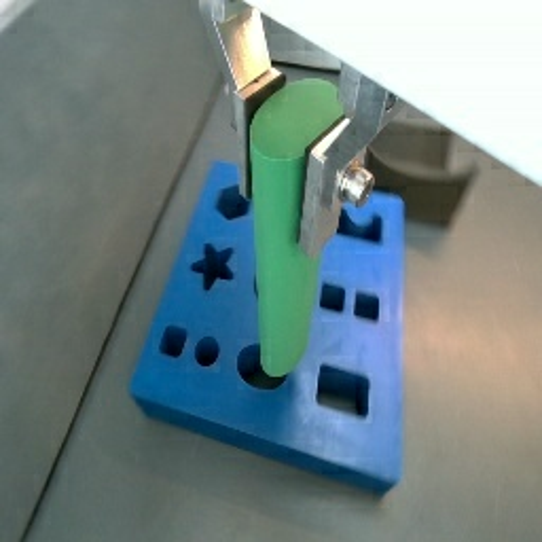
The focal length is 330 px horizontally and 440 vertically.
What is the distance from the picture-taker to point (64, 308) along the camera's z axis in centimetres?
33.1

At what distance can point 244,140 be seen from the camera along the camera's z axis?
135 mm

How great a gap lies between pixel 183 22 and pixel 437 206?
16.84 inches

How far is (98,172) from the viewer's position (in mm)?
380

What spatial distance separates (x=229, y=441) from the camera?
30.1 centimetres

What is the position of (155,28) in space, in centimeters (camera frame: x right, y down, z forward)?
(-15.6, -26.3, 47.1)

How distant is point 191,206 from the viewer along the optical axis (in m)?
0.45

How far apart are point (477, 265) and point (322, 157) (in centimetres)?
37.0

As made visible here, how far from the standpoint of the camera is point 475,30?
2.38 inches

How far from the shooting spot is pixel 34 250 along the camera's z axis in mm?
320

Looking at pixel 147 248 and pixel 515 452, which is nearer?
pixel 515 452

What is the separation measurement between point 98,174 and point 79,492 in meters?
0.25

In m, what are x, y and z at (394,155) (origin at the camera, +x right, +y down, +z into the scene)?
(0.184, -0.125, 0.466)

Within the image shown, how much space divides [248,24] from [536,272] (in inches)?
16.83

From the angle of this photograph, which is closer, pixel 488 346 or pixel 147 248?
pixel 488 346

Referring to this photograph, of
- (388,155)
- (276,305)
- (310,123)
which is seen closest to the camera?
(310,123)

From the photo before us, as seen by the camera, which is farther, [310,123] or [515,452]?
[515,452]

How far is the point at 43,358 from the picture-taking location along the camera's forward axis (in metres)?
0.31

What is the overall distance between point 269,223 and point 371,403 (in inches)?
7.44

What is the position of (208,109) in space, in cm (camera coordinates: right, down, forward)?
(-9.2, -20.2, 54.1)

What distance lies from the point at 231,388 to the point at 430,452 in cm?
19.0

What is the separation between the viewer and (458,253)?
403mm

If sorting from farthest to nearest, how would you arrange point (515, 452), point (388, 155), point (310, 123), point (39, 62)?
point (388, 155) → point (39, 62) → point (515, 452) → point (310, 123)
